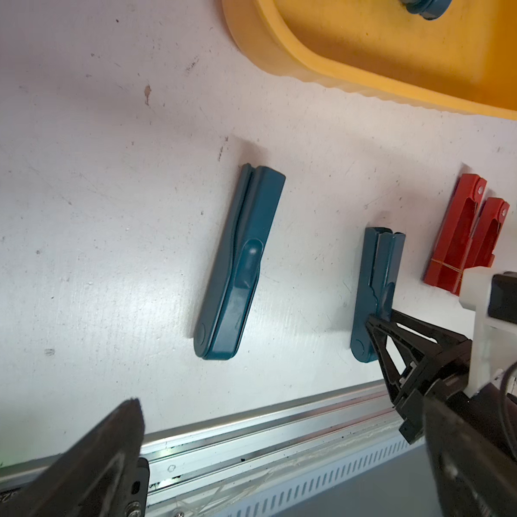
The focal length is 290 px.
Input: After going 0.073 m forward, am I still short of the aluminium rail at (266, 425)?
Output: yes
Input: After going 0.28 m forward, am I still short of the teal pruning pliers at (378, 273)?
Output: no
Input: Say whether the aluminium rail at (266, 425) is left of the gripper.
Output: yes
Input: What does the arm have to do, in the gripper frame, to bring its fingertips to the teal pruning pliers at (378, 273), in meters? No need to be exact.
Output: 0.10 m to the right, 0.06 m down and 0.19 m forward
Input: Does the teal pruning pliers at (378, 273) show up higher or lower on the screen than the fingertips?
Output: higher
